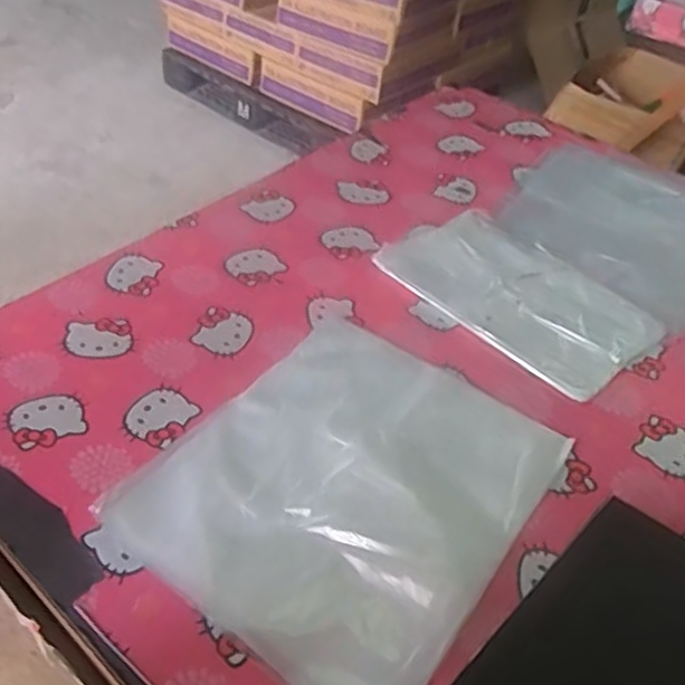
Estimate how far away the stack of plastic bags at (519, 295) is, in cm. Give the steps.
Endpoints: (416, 231), (629, 366)
Real span ~ 33.7 cm
Span in the image = sqrt((629 - 416)**2 + (366 - 231)**2) = 252 px
Focal length ~ 720 px
Distance = focal length * real span / span in the image = 720 * 33.7 / 252 = 96.3 cm
